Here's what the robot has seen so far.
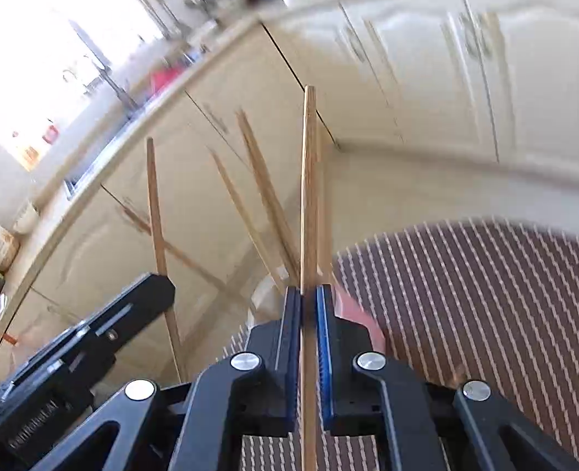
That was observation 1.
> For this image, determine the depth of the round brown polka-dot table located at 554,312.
0.24m.
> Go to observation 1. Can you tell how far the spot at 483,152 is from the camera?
1.01m.
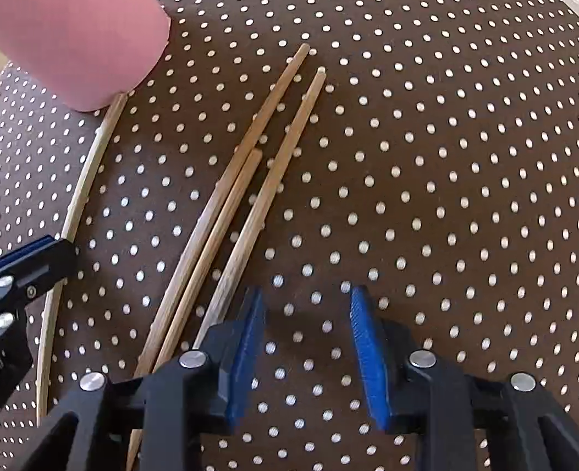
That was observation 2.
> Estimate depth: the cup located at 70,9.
0.09m.
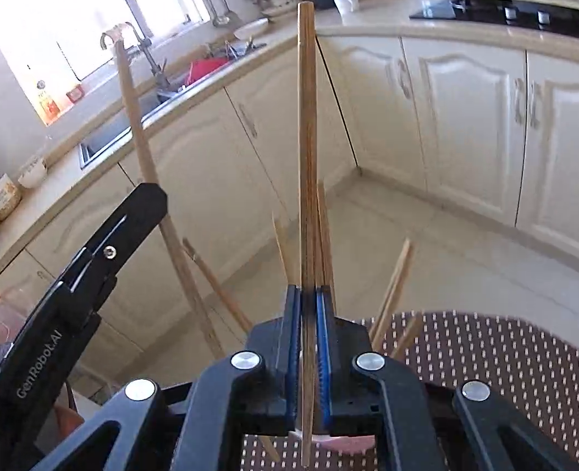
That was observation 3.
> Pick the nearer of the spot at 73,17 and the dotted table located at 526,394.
The dotted table located at 526,394.
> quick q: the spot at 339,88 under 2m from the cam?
Yes.
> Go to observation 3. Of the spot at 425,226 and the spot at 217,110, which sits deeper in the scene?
The spot at 425,226.
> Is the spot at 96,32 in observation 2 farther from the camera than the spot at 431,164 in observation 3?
No.
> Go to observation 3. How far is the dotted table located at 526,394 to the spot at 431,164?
1.04m.
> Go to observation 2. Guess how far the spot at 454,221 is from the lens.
0.12m.
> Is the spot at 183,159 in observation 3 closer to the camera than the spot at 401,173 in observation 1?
Yes.
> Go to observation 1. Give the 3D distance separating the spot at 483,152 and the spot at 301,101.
0.80m.
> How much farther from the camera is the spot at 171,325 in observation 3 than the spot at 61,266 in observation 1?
0.38m.
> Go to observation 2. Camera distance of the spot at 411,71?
0.13m.
